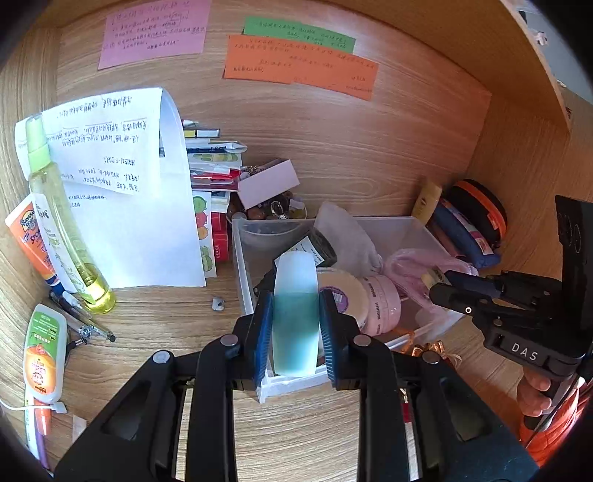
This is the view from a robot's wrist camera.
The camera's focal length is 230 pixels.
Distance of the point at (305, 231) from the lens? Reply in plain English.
The distance from the camera to the point at (305, 231) is 262 mm.
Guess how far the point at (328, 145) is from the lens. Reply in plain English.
The distance from the camera to the point at (328, 145) is 319 mm.
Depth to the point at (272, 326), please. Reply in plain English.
The point at (272, 326) sits 111 mm from the camera.
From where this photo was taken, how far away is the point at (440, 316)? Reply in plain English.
From the viewpoint of this photo, the point at (440, 316) is 173 mm away.
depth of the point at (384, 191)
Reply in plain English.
Along the camera's viewing axis, the point at (384, 191) is 402 mm out.
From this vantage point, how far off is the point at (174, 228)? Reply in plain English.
The distance from the camera to the point at (174, 228) is 191 mm.
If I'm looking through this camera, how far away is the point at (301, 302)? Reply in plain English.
Along the camera's viewing axis, the point at (301, 302) is 113 mm out.
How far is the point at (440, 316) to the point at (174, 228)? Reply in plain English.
The point at (440, 316) and the point at (174, 228) are 261 mm apart.
